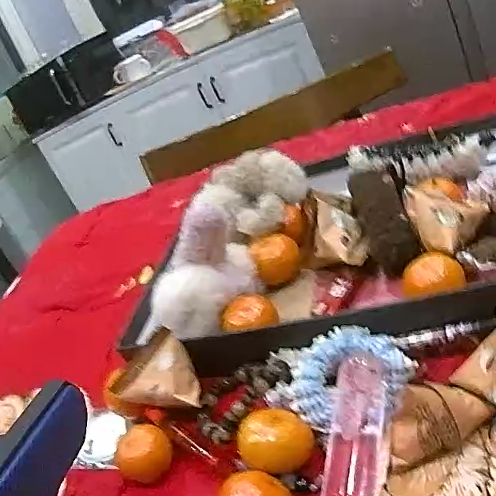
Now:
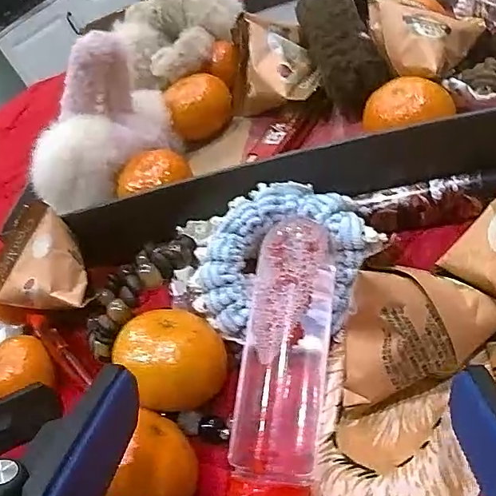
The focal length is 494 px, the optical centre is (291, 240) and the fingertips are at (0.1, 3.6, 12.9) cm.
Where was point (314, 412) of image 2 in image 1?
[374, 470]
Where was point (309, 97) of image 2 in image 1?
[363, 263]
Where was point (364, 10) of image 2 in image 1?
[402, 196]
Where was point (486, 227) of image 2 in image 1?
[478, 357]
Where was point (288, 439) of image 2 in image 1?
[359, 485]
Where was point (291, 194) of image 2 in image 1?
[356, 335]
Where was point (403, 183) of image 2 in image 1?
[429, 327]
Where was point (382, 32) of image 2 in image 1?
[416, 218]
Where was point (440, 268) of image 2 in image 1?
[450, 382]
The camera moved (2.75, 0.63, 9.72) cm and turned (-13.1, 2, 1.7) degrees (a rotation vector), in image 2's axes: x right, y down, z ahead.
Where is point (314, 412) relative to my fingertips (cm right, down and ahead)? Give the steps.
Match in image 1: (374, 470)
Lens distortion: too large to triangulate
Depth by eye ≈ 13.6 cm
Right of the camera ≈ 0.7 cm
Down from the camera ≈ 4.9 cm
Offset = (right, down, depth) − fingertips = (0.7, 4.9, 13.6) − (0.1, 3.6, 12.9) = (0.6, 1.3, 0.7) cm
Would closing now pinch that exact spot? maybe
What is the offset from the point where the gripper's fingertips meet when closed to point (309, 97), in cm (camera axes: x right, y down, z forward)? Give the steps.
Match in image 1: (363, 263)
Lens distortion: too large to triangulate
Depth by eye ≈ 24.4 cm
Right of the camera ≈ 0.9 cm
Down from the camera ≈ -7.3 cm
Offset = (right, down, depth) − fingertips = (0.9, -7.3, 24.4) − (0.1, 3.6, 12.9) = (0.8, -10.9, 11.5) cm
Would closing now pinch that exact spot? no
